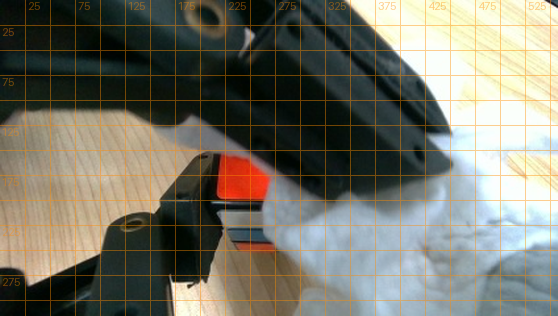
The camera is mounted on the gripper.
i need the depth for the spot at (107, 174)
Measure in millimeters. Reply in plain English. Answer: It's about 157 millimeters away.
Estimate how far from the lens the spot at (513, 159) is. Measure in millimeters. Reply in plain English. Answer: The spot at (513, 159) sits about 177 millimeters away.
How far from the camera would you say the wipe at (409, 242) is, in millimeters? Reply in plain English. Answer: About 54 millimeters.
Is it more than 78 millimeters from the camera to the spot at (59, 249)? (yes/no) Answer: yes
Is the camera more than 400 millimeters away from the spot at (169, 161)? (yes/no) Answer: no
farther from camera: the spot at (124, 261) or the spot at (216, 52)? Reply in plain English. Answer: The spot at (124, 261) is deeper.
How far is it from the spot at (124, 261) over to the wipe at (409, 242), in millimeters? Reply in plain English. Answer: Straight line: 54 millimeters.
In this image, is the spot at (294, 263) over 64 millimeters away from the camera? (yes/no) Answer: yes
